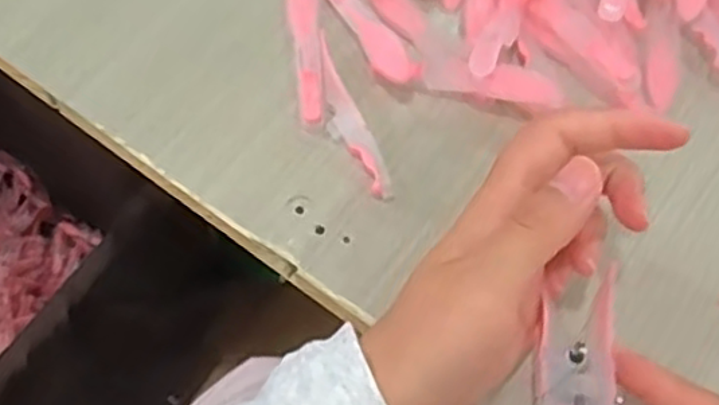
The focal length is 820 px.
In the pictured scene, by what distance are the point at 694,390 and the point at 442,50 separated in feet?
0.561

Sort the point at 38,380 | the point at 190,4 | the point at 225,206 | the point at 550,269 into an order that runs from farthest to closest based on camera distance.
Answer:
the point at 38,380 → the point at 190,4 → the point at 225,206 → the point at 550,269

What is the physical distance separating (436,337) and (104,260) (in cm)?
49.2

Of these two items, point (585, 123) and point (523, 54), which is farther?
point (523, 54)

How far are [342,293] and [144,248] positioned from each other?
403mm

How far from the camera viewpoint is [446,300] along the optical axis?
23.6 centimetres

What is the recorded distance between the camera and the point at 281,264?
1.047 ft

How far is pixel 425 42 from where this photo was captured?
35.7cm

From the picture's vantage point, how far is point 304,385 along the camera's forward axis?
0.255 m

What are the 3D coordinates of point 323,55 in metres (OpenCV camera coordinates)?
(-0.016, -0.063, 0.349)

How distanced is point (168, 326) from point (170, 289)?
3.0 centimetres

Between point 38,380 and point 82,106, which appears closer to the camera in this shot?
point 82,106

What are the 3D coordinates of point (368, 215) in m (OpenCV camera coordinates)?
(0.004, 0.005, 0.324)

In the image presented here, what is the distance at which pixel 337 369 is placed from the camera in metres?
0.253

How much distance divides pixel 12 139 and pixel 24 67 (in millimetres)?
812

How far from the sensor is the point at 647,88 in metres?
0.354

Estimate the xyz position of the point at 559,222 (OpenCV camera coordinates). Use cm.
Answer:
(5.6, 0.6, 23.3)

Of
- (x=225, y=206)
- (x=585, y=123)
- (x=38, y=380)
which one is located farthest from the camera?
(x=38, y=380)

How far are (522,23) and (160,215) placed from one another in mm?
411

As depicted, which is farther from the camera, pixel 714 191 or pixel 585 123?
pixel 714 191

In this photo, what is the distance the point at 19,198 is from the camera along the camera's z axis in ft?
3.385

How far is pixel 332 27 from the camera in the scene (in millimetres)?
359

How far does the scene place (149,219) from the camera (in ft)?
2.227
